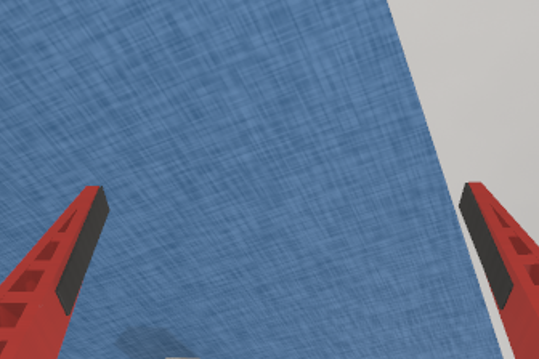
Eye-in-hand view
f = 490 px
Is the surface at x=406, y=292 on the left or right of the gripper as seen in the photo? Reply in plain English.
Right.
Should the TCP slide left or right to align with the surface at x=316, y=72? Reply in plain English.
The surface at x=316, y=72? right.
